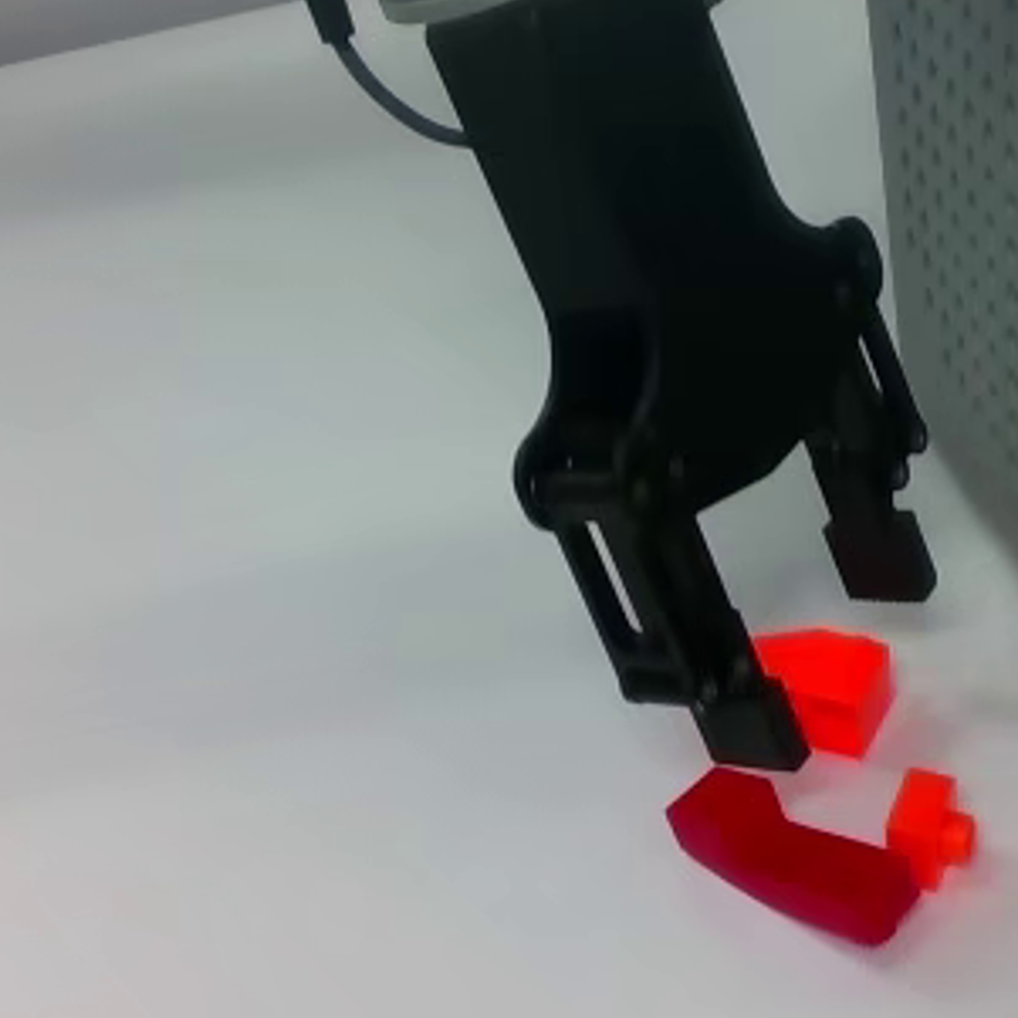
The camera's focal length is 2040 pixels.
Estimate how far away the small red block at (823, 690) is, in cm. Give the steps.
True size ≈ 2.3 cm
Endpoints: (823, 630), (823, 749)
Size in the image = 749 - 630 = 119 px
Distance from the camera = focal length · true size / size in the image = 2040 · 2.3 / 119 = 39.4 cm
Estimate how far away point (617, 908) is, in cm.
38.8
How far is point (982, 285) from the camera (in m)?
0.40
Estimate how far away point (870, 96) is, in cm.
64.3
